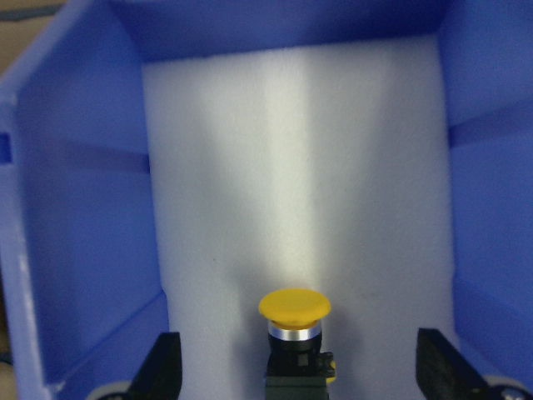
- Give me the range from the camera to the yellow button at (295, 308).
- 9.1 inches
